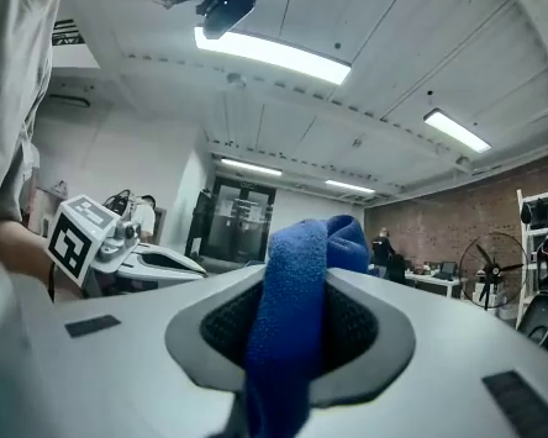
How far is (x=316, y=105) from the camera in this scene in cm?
187.9

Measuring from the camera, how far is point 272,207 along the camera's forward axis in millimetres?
5444

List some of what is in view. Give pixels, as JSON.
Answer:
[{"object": "cloth", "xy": [289, 321]}]

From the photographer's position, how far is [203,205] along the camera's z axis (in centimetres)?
330.0

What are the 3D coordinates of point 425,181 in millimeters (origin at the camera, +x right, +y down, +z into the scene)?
(3481, -707, 3466)

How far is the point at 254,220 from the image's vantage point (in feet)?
17.889

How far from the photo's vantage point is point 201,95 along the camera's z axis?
2.186 metres

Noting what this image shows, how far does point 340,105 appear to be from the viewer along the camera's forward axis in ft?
6.276

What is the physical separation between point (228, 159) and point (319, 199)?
3119 mm

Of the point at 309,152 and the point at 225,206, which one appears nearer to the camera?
the point at 309,152

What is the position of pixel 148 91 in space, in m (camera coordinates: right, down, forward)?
(-2.001, -1.814, 2.196)

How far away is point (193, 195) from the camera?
3.642 metres

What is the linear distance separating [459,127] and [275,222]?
4.640m

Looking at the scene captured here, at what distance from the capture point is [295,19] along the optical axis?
0.955m

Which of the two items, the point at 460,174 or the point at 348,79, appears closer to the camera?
the point at 348,79

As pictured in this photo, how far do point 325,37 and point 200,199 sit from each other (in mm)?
2854

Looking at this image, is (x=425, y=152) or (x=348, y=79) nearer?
(x=348, y=79)

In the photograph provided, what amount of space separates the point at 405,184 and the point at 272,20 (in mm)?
4689
